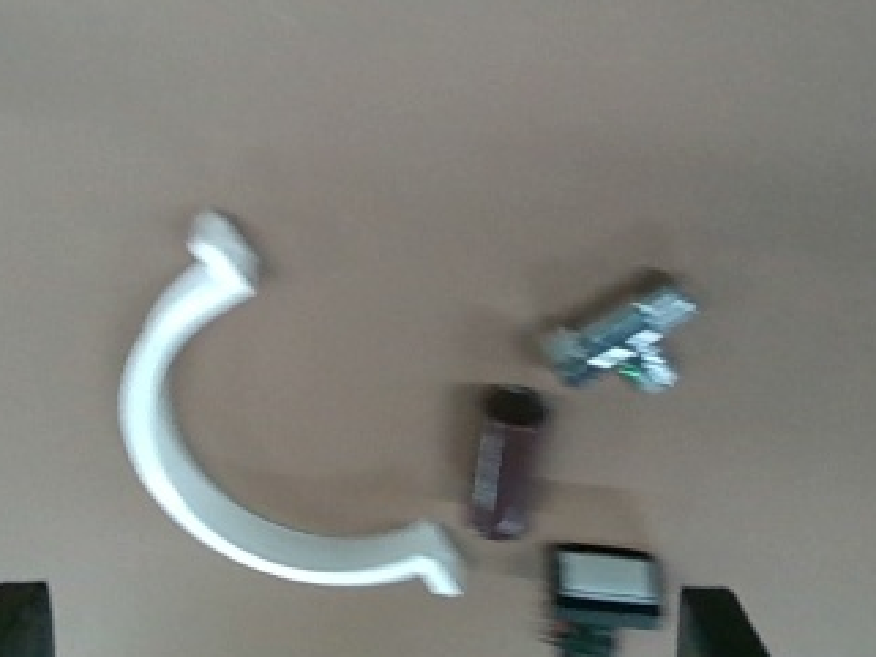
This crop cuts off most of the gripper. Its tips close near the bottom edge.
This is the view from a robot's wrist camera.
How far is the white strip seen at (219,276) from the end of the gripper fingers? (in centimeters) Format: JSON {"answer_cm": 25.9}
